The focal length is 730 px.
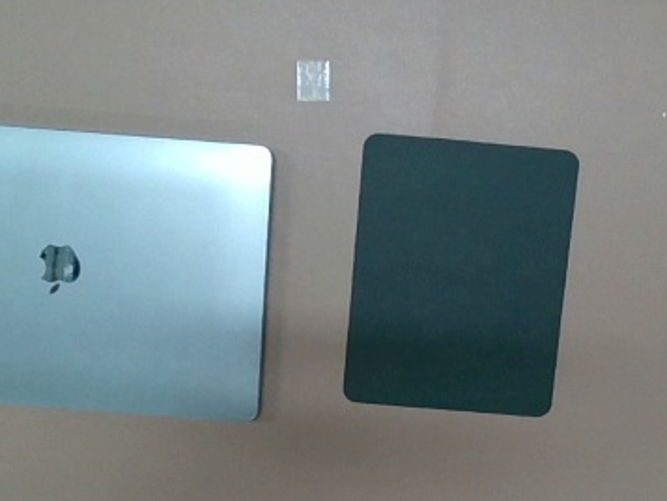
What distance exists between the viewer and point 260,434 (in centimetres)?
57.1

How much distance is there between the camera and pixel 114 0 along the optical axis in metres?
0.55

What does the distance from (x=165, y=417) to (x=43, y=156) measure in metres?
0.22

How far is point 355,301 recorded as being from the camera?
555 millimetres

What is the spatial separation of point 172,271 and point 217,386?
0.306 feet

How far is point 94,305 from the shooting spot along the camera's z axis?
56.0cm

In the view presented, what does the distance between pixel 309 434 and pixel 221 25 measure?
31.8 centimetres

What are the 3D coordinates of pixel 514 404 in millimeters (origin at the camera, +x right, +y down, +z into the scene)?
(142, 121, 556)

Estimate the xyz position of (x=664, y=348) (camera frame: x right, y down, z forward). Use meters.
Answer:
(0.258, 0.077, 0.546)

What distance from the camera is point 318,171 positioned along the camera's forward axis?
549 mm

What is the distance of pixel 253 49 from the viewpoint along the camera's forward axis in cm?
54.4

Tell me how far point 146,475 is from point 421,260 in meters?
0.28

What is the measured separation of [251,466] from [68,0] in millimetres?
378

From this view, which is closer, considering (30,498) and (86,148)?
(86,148)

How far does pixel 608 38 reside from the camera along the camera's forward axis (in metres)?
0.53

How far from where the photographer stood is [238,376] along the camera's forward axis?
1.831ft

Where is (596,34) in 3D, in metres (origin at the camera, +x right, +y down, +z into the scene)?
(0.197, -0.161, 0.527)

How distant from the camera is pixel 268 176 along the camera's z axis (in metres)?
0.54

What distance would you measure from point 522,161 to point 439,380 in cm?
17.9

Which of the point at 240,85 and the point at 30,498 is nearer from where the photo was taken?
the point at 240,85
